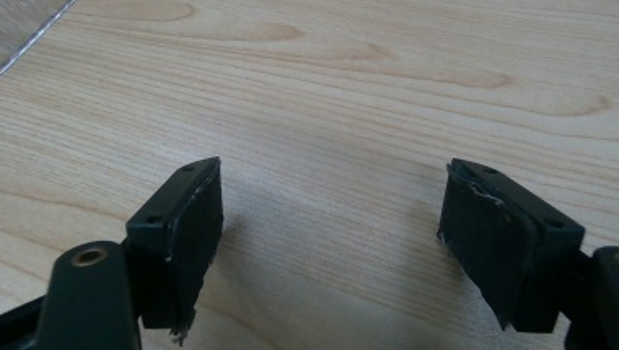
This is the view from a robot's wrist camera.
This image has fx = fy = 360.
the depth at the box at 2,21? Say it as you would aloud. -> One hundred thirty-five millimetres.
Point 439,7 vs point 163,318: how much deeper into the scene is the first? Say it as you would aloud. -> Eighty-eight millimetres.
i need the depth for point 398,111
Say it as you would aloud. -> One hundred twenty-seven millimetres.
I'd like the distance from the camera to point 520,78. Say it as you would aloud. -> One hundred thirty-four millimetres.
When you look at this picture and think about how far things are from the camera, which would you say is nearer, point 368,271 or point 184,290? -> Point 184,290.
